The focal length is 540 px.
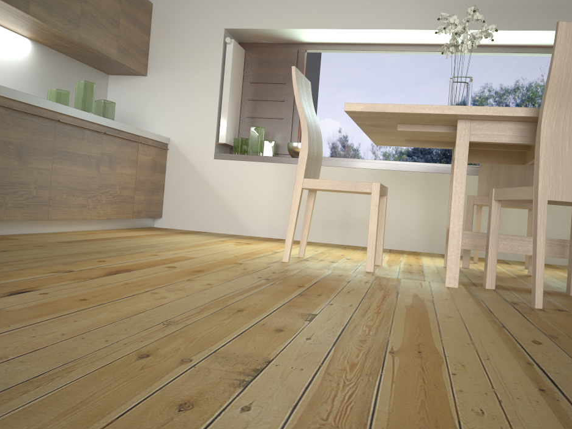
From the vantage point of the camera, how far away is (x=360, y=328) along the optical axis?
1.38 m

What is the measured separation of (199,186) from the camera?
4753mm

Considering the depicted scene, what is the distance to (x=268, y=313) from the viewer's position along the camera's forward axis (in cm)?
149

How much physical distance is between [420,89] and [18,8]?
3.18m

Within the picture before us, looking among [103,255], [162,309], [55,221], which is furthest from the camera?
[55,221]

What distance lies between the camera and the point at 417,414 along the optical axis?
822 mm

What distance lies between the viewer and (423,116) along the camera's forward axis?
2.31 meters

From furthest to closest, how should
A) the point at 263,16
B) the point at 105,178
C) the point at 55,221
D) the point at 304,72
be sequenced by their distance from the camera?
the point at 304,72 → the point at 263,16 → the point at 105,178 → the point at 55,221

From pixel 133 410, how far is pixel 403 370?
0.52 meters

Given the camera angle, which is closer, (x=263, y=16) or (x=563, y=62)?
(x=563, y=62)

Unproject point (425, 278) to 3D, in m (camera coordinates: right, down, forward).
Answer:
(0.66, 0.30, 2.55)

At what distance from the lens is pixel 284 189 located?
4.58 metres

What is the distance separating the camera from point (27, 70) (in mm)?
3936

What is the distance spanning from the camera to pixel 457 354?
120 centimetres

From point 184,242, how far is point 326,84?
221cm

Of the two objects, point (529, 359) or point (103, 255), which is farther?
point (103, 255)

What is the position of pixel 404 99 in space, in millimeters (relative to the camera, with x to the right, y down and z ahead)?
(1048, -1021, 4773)

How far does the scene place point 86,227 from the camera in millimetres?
3848

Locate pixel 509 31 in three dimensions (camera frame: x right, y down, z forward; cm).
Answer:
(175, -143, 419)

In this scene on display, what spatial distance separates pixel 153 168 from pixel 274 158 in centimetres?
102

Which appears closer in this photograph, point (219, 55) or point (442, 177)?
point (442, 177)

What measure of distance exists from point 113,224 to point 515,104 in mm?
3449

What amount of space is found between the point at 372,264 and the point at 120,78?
131 inches
